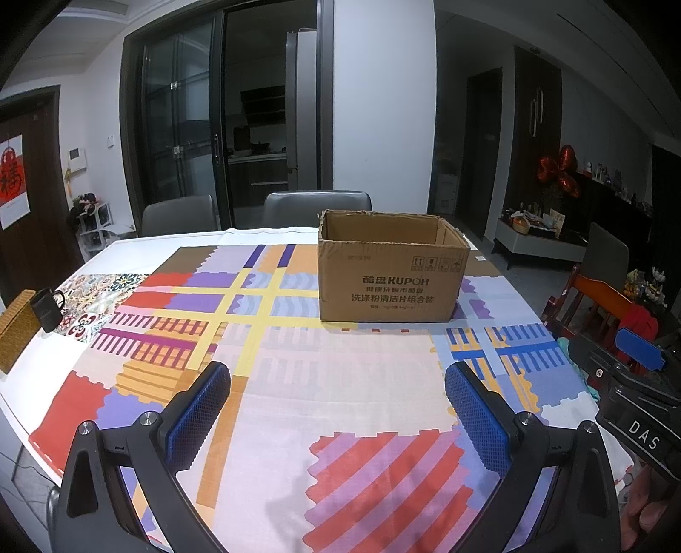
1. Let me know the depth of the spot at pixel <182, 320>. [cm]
It's about 43.5 centimeters away.
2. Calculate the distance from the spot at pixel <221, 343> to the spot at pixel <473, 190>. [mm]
Best guess: 3377 millimeters.
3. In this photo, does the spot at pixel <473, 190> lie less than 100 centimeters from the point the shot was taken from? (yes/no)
No
